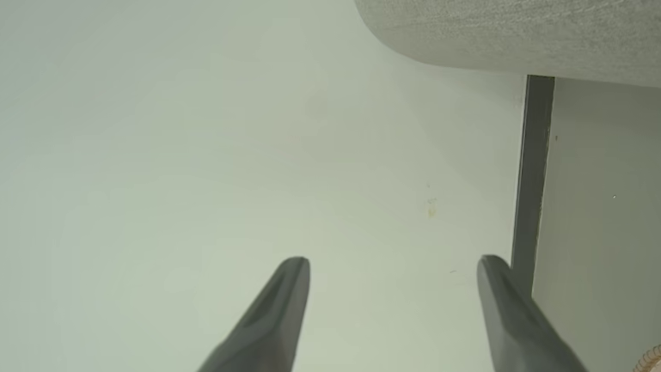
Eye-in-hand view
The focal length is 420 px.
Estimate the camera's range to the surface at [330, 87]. 61.9 centimeters
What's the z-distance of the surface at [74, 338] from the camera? 67.1 centimeters
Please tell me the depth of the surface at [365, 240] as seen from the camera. 69.8 centimeters
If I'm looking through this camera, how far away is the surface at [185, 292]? 67.9 centimeters
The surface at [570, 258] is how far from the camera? 65.4 centimeters
